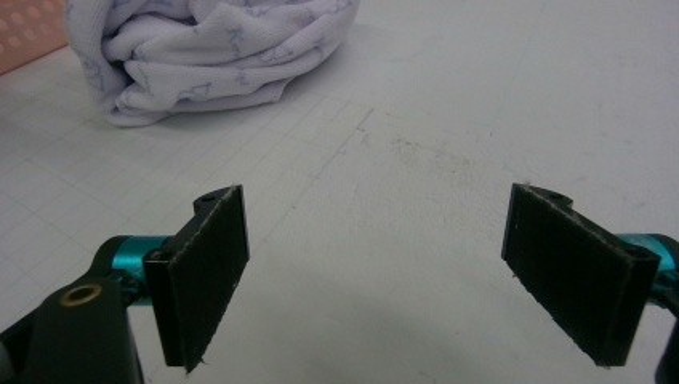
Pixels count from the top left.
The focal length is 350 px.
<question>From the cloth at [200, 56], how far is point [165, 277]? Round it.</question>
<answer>21 centimetres</answer>
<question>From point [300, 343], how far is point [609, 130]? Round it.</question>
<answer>21 centimetres</answer>
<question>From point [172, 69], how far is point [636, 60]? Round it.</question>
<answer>33 centimetres</answer>
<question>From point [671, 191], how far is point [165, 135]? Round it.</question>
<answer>31 centimetres</answer>
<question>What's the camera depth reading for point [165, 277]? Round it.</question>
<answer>6 centimetres</answer>
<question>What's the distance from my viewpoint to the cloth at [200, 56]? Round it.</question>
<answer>23 centimetres</answer>
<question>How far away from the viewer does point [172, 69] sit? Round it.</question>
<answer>23 centimetres</answer>
